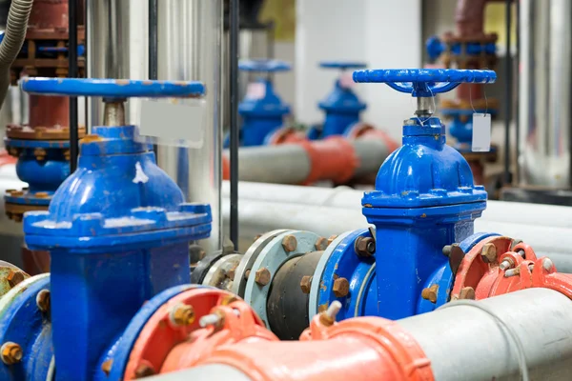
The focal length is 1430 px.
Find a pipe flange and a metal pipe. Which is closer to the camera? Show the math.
Pipe flange: at (273, 265), depth: about 244.2 cm
Metal pipe: at (311, 160), depth: about 489.8 cm
Depths: 244.2 < 489.8
Closer: pipe flange
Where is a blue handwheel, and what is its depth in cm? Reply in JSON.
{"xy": [112, 87], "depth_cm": 194.6}
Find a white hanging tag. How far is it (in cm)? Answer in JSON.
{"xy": [173, 121], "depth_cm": 201.2}
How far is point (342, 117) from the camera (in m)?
6.014
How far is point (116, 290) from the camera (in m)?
2.003
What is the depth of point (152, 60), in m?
2.483
